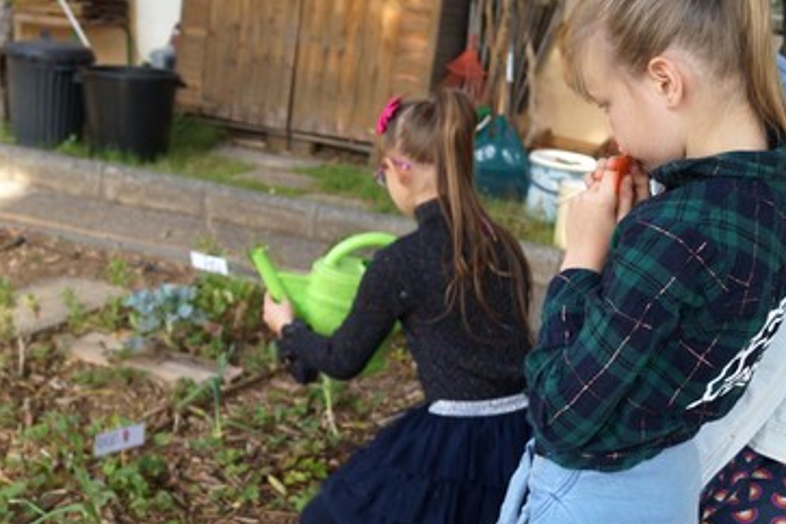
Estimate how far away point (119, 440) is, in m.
3.479
